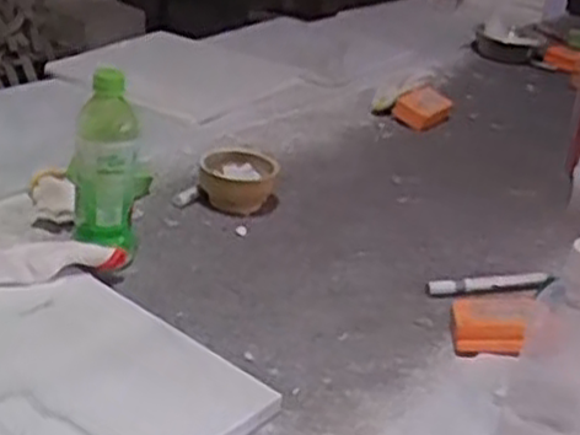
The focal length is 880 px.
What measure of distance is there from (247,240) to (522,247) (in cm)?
33.5

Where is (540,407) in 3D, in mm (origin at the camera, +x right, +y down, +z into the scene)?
(198, 150, 699)

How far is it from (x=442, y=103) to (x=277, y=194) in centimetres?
49.7

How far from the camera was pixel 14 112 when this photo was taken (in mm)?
1275

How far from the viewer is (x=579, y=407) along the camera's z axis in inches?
26.74

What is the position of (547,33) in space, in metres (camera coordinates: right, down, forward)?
(0.645, -0.460, 2.239)

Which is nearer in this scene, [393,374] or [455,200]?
[393,374]

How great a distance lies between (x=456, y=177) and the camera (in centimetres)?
127.0

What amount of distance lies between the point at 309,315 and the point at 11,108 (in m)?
0.62

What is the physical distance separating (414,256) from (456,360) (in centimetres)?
22.4

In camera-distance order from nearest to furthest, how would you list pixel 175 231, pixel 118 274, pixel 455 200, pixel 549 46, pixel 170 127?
pixel 118 274 → pixel 175 231 → pixel 455 200 → pixel 170 127 → pixel 549 46

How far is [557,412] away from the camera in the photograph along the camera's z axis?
2.252ft

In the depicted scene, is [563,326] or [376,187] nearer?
[563,326]

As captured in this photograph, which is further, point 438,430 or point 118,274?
point 118,274

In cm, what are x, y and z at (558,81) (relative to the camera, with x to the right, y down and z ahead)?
(55.3, -27.9, 183.7)

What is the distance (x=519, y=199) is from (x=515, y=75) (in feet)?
2.40

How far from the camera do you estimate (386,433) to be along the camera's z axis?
2.443 feet

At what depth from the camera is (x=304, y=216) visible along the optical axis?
1.13 metres

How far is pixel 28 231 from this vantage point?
97.7 cm

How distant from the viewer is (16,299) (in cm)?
82.6

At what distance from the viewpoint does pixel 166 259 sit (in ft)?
3.18

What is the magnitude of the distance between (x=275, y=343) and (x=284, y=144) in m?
0.57

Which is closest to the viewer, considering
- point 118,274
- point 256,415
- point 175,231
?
point 256,415
